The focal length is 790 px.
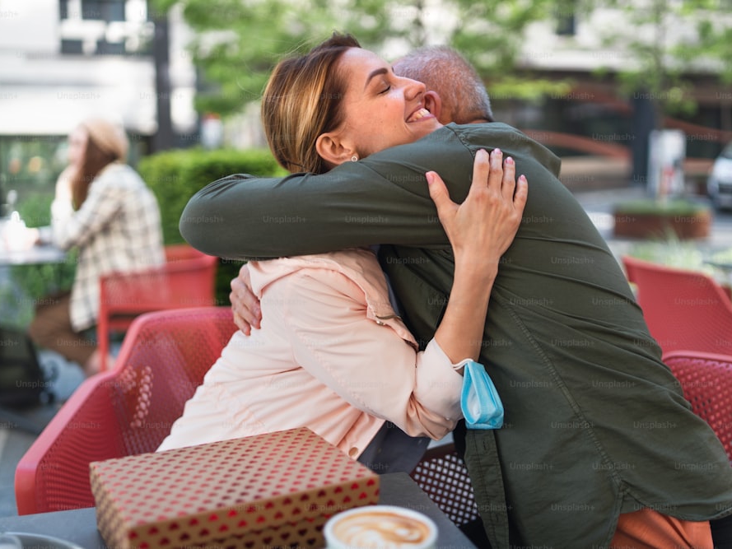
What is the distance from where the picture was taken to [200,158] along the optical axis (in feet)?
24.4

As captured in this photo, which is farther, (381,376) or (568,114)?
(568,114)

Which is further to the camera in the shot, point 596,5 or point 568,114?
point 568,114

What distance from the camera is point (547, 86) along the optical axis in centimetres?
1162

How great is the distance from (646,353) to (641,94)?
17.2 meters

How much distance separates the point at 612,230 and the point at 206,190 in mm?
14169

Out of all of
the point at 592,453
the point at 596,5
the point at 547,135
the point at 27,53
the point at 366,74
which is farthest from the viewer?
the point at 547,135

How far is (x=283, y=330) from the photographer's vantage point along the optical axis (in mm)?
1667

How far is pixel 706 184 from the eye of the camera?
24.6 meters

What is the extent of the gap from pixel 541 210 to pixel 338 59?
58 centimetres

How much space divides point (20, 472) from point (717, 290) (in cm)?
290

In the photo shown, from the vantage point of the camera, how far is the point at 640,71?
14.0m

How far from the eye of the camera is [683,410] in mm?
1589

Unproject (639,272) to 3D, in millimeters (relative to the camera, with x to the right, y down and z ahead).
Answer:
(1313, -8, 3795)

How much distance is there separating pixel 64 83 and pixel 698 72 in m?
19.5

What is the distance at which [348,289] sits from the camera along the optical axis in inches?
63.4

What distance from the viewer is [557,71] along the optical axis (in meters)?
25.3

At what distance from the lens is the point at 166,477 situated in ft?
4.10

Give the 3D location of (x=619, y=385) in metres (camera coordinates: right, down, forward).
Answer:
(0.50, 0.22, 1.55)

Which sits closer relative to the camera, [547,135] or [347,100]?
[347,100]

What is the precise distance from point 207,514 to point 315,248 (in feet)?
2.08

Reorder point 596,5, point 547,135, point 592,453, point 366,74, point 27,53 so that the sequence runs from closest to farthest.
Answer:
point 592,453 → point 366,74 → point 596,5 → point 27,53 → point 547,135

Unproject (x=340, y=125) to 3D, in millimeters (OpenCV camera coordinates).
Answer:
(-59, -347, 1843)
